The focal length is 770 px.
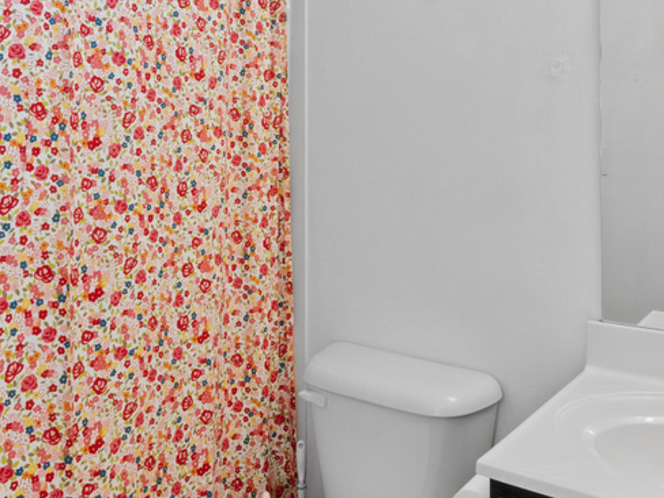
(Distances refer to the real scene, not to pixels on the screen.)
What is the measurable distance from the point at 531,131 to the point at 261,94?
0.72 metres

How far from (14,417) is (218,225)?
2.02ft

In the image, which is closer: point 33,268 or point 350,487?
point 33,268

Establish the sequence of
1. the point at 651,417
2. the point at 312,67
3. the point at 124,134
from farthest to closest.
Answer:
the point at 312,67 > the point at 124,134 > the point at 651,417

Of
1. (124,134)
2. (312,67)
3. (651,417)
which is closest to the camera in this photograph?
(651,417)

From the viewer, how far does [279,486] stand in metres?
2.24

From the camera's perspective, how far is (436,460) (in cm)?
177

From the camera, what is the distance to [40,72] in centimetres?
150

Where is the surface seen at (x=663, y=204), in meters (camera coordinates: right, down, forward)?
(0.68, -0.09, 1.53)

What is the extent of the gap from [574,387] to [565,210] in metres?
0.37

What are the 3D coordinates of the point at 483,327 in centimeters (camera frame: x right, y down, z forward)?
(36, 18, 182)

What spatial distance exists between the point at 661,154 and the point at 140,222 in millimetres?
1122

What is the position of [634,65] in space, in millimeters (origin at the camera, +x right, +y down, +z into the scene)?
(624, -376, 1505)

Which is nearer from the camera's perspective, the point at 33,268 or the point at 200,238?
the point at 33,268

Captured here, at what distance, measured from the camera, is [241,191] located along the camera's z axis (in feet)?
6.49

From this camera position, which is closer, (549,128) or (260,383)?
(549,128)

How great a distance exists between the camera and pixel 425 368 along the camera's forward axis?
1.87m

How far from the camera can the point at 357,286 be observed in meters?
2.04

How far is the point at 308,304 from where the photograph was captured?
7.09 ft

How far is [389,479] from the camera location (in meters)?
1.83

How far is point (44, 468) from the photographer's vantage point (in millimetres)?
1623

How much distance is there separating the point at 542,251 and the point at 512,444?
531 millimetres

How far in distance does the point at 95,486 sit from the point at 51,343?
0.34 m
